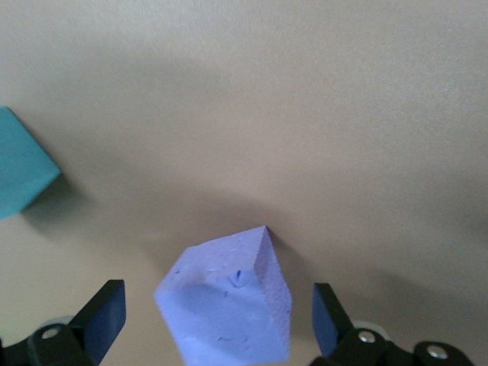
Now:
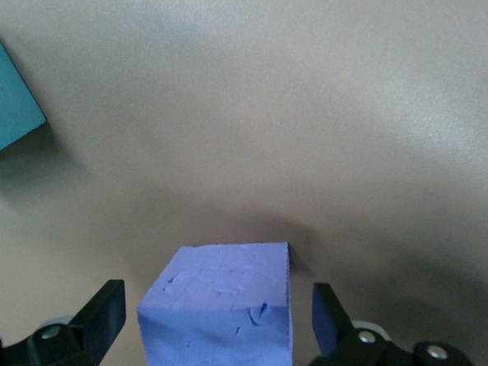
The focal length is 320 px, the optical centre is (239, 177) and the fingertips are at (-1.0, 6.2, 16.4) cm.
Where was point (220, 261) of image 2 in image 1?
[214, 250]
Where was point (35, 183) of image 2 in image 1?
[62, 218]
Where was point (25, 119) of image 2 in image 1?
[45, 172]
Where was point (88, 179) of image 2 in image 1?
[101, 208]
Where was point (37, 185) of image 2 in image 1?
[64, 219]
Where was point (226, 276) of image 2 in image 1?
[217, 259]
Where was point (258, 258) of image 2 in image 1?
[241, 242]
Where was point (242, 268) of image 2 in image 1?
[229, 251]
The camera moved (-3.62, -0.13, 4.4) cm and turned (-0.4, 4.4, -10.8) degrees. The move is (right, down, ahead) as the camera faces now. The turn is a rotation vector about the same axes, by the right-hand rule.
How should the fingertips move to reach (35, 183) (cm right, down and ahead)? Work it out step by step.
Match in image 1: (62, 218)
Lens distortion: small
Without the rotation = (62, 218) rotated by (0.4, -4.4, 10.8) degrees = (24, 180)
Parallax in x = 24 − 35 = -11 px
Pixels from centre = 24 − 239 = -215 px
Depth = (focal length × move right − pixels from centre × move ahead) / parallax = (320 × (-3.62) − (-215) × 4.4) / (-11) = (-1158.4 − (-946)) / (-11) = -212.4 / (-11) = 19.3 cm
Right of the camera ≈ -12.5 cm
Down from the camera ≈ 0.4 cm
Offset = (right, down, depth) − fingertips = (-12.5, 0.4, 19.3) − (-1.0, 6.2, 16.4) = (-11.5, -5.8, 2.9) cm
Would the fingertips close on that exact spot? no
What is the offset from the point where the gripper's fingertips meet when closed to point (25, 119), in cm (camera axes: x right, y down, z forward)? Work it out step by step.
Match in image 1: (45, 172)
Lens distortion: small
Without the rotation = (45, 172) rotated by (0.4, -4.4, 10.8) degrees = (15, 129)
Parallax in x = 15 − 25 = -10 px
Pixels from centre = 15 − 239 = -224 px
Depth = (focal length × move right − pixels from centre × move ahead) / parallax = (320 × (-3.62) − (-224) × 4.4) / (-10) = (-1158.4 − (-985.6)) / (-10) = -172.8 / (-10) = 17.3 cm
Right of the camera ≈ -11.7 cm
Down from the camera ≈ -3.2 cm
Offset = (right, down, depth) − fingertips = (-11.7, -3.2, 17.3) − (-1.0, 6.2, 16.4) = (-10.7, -9.4, 0.9) cm
Would the fingertips close on that exact spot? no
